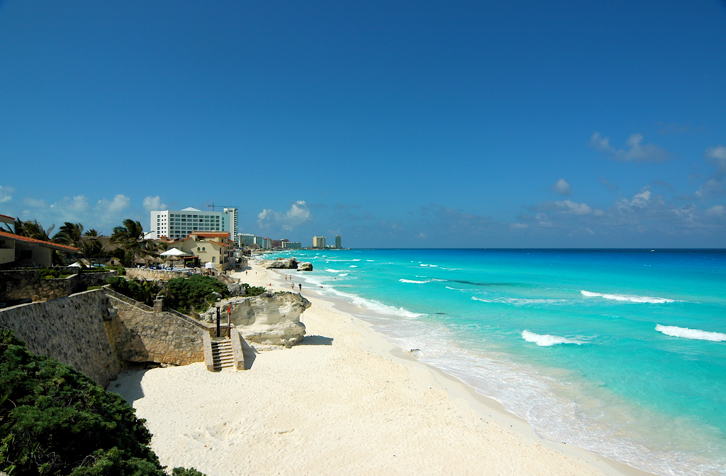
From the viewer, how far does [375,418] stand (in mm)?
10344

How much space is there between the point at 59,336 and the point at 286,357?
8062 mm

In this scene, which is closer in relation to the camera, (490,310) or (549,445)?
(549,445)

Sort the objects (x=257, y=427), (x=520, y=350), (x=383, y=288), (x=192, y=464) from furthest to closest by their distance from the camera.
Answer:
(x=383, y=288) > (x=520, y=350) > (x=257, y=427) > (x=192, y=464)

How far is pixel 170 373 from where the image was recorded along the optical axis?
12.1 meters

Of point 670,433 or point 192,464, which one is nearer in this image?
point 192,464

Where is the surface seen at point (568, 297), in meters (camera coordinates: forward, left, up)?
(36.38, -21.61, -6.22)

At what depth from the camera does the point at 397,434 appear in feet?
31.2

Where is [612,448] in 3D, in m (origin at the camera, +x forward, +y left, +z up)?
(9.45, -6.84, -5.75)

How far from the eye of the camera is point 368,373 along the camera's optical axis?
13.9 meters

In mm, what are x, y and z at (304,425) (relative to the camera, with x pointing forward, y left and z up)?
(9727, 1655, -5281)

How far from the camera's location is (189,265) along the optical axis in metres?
36.2

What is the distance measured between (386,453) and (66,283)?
11077mm

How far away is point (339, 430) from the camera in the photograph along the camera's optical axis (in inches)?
377

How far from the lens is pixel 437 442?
925cm

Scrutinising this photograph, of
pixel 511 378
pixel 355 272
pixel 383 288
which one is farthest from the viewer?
pixel 355 272

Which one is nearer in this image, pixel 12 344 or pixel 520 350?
pixel 12 344

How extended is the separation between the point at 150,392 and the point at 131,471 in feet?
26.0

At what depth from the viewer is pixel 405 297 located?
1406 inches

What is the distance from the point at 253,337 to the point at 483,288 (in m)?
34.2

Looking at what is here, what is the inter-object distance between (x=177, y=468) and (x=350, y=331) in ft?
54.7

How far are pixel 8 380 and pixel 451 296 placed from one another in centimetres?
3441

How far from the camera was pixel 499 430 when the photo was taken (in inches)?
399
